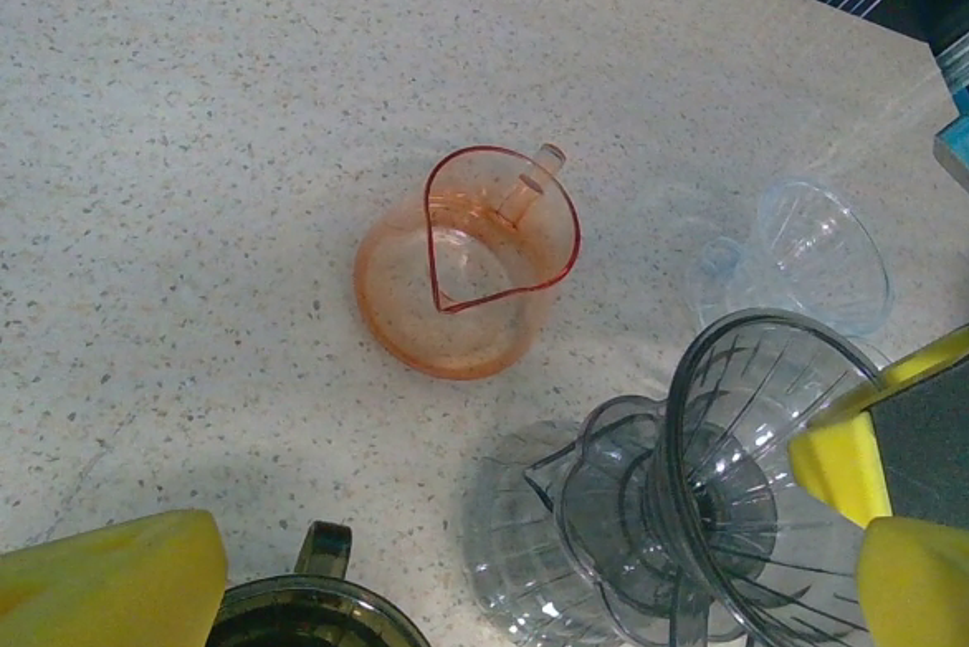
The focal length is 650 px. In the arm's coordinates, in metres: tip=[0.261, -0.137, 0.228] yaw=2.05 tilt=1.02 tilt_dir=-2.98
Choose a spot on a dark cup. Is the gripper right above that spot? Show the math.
Dark cup: pixel (316, 646)
Going straight down, the gripper lands at: (345, 596)
Offset right in the picture ≈ -0.003 m
Offset up in the picture ≈ -0.014 m
Picture right, in the arm's axes = (cos(yaw), sin(yaw)) = (cos(2.05), sin(2.05)) = (-0.461, 0.887)
Picture up, in the arm's axes = (-sin(yaw), cos(yaw)) = (-0.887, -0.461)
Move = offset right × picture right + offset up × picture up = -0.003 × (-0.461, 0.887) + (-0.014) × (-0.887, -0.461) = (0.014, 0.004) m
Target = tip + move = (0.261, -0.137) + (0.014, 0.004) = (0.275, -0.133) m
Distance to move = √(0.014² + 0.004²) = 0.015 m
Lined up (within 0.02 m)? 0.015 < 0.02, so yes
